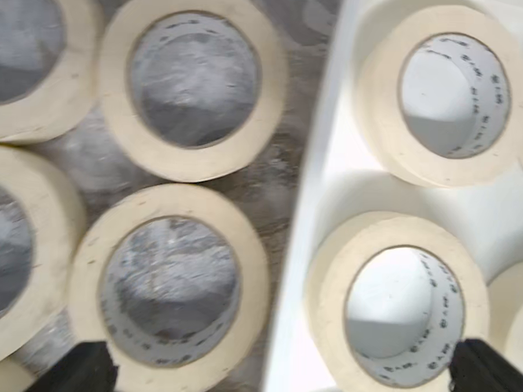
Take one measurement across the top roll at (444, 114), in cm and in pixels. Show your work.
True size ≈ 11.4 cm
Opposite edges: (444, 5), (444, 186)
Size in the image = 186 - 5 = 181 px
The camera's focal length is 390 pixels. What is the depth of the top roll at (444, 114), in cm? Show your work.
Depth = focal length × true size / size in the image = 390 × 11.4 / 181 = 24.6 cm
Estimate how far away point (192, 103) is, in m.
0.270
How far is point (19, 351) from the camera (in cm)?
24.3
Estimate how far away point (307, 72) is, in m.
0.283
